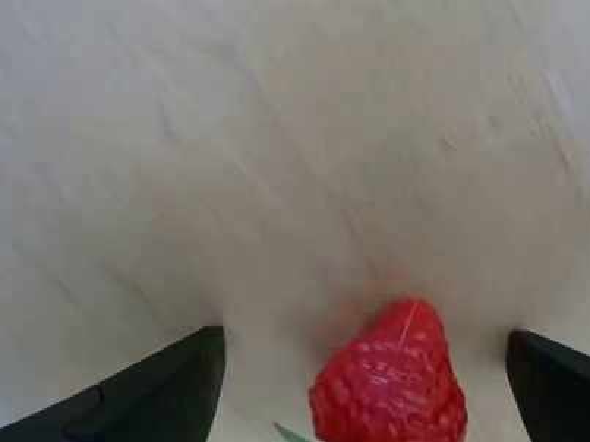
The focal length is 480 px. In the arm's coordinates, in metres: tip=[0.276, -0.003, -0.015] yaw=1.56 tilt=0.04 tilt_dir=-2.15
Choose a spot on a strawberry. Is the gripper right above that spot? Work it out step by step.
Strawberry: at (388, 387)
Spot straight below the gripper: (364, 349)
Offset right in the picture ≈ 0.004 m
Offset up in the picture ≈ 0.002 m
Picture right, in the arm's axes = (cos(yaw), sin(yaw)) = (cos(1.56), sin(1.56)) = (0.011, 1.000)
Picture up, in the arm's axes = (-sin(yaw), cos(yaw)) = (-1.000, 0.011)
Move = offset right * picture right + offset up * picture up = 0.004 * (0.011, 1.000) + 0.002 * (-1.000, 0.011) = (-0.002, 0.004) m
New position = tip + move = (0.276, -0.003) + (-0.002, 0.004) = (0.274, 0.001) m
Distance to move = sqrt((-0.002)^2 + 0.004^2) = 0.004 m
Lined up (within 0.02 m)? 0.004 < 0.02, so yes
